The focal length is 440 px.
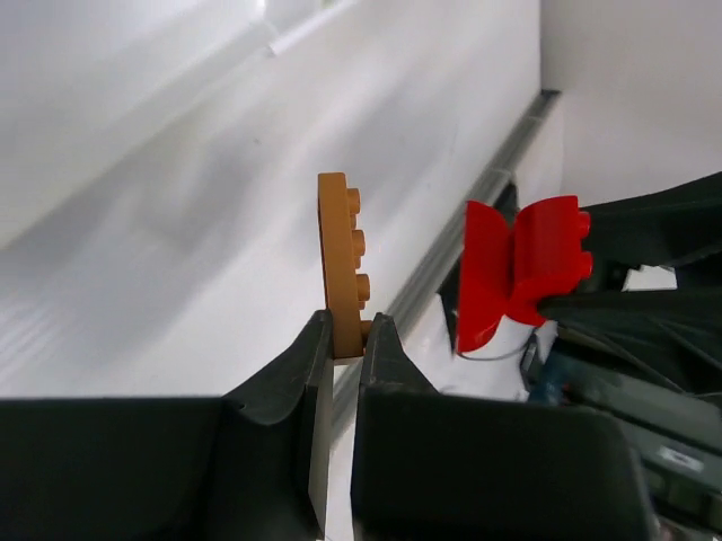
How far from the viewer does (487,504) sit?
30 millimetres

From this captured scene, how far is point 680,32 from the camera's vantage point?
493 mm

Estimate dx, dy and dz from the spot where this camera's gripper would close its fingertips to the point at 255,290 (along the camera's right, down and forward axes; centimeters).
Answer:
(-5.5, -0.8, 10.9)

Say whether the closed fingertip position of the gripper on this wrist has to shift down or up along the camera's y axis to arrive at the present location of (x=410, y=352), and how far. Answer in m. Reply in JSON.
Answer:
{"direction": "down", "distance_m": 0.058}

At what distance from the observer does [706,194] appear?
159mm

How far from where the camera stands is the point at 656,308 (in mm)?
150

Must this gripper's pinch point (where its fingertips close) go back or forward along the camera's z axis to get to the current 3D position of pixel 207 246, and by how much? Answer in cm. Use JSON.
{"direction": "forward", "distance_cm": 7.4}

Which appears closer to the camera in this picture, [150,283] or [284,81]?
[150,283]

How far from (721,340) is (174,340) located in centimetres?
23.5

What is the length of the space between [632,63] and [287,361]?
2.062 feet

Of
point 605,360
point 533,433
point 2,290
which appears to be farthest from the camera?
point 605,360

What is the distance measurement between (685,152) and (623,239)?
1.742 feet

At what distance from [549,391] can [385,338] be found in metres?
4.642

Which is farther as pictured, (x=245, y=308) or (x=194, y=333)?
(x=245, y=308)

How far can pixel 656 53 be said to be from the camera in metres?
0.520

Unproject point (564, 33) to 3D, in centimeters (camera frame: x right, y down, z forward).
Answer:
(25.8, -30.6, 55.6)

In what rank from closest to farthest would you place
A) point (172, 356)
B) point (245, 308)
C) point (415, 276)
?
1. point (172, 356)
2. point (245, 308)
3. point (415, 276)

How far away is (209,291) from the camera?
0.232 metres

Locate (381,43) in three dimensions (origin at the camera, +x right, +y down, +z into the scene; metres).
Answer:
(0.014, -0.154, 0.292)

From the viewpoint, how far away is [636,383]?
4.010 m

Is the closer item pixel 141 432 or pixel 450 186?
pixel 141 432

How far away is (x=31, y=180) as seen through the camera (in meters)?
0.155

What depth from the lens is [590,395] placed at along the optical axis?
4269 mm

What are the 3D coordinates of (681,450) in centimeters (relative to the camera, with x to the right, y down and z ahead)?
(289.9, 158.8, 395.7)

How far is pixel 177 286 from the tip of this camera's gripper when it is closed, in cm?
10.7

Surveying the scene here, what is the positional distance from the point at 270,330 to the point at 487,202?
0.323 meters

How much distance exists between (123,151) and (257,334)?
128mm
